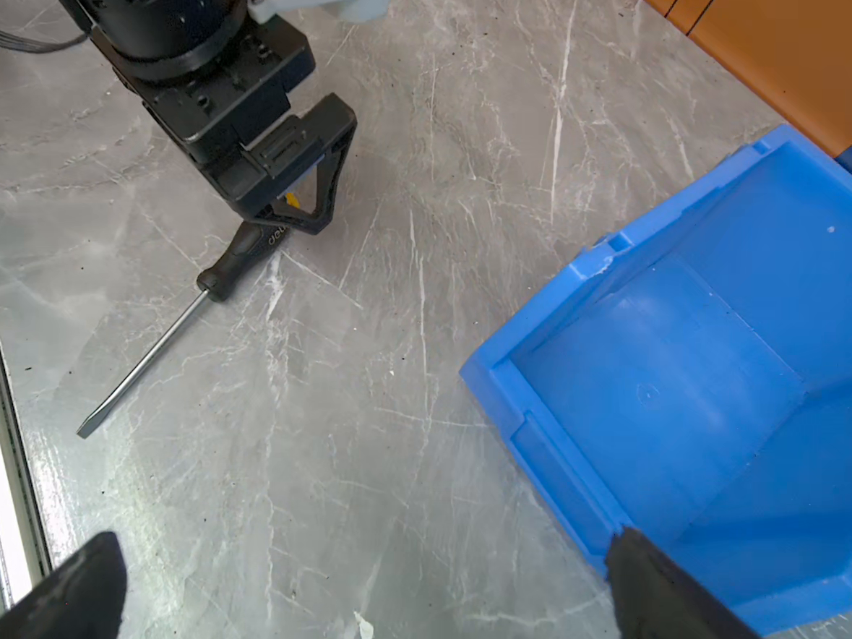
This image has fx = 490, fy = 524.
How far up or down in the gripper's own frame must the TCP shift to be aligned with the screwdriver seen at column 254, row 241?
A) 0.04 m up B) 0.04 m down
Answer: B) 0.04 m down
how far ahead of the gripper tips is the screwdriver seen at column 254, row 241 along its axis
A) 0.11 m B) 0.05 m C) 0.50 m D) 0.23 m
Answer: D) 0.23 m
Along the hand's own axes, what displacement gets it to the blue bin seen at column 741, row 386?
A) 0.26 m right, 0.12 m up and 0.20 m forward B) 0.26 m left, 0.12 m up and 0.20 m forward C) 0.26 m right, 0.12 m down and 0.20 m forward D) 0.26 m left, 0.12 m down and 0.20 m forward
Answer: C) 0.26 m right, 0.12 m down and 0.20 m forward
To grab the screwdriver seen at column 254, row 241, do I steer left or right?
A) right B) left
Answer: B) left
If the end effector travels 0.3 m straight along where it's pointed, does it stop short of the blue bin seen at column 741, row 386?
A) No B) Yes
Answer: A) No
